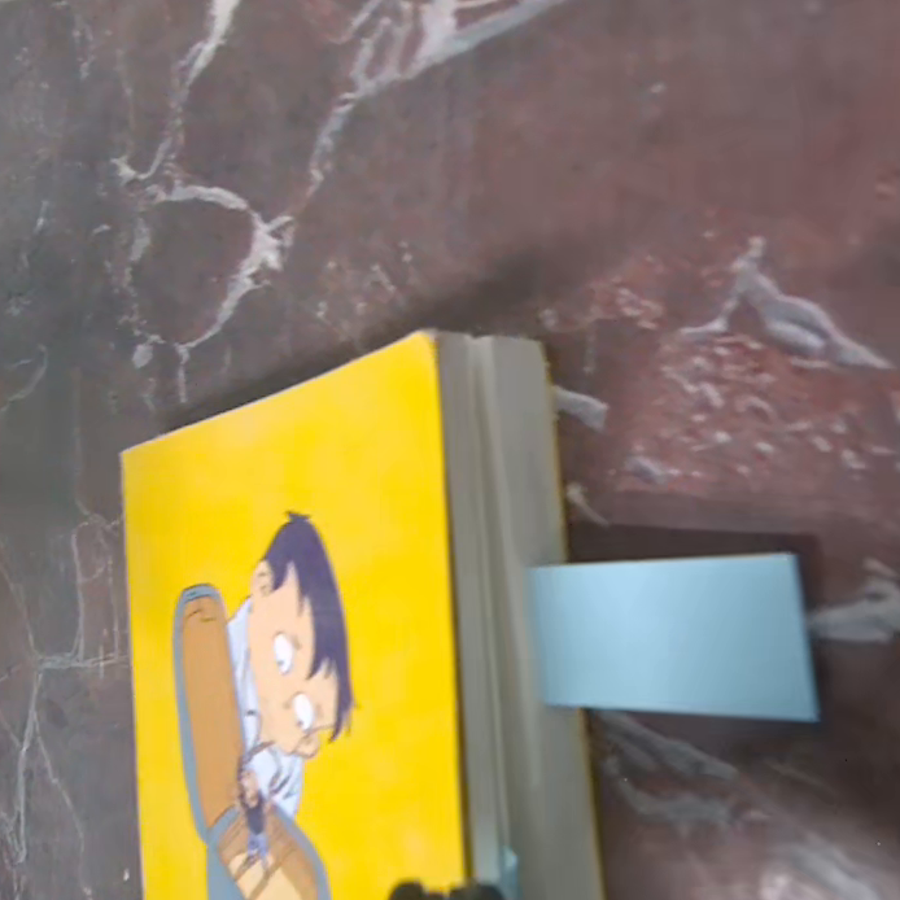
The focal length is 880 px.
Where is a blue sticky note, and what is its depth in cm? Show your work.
Position in the image: (675, 636)
Edge pixels: (533, 651), (809, 637)
Span in the image = √((809 - 533)² + (651 - 637)²) = 276 px
True span ≈ 4.0 cm
Distance = focal length × true span / span in the image = 880 × 4.0 / 276 = 12.8 cm
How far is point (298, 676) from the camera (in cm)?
16.3
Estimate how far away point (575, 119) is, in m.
0.14
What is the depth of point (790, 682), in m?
0.11
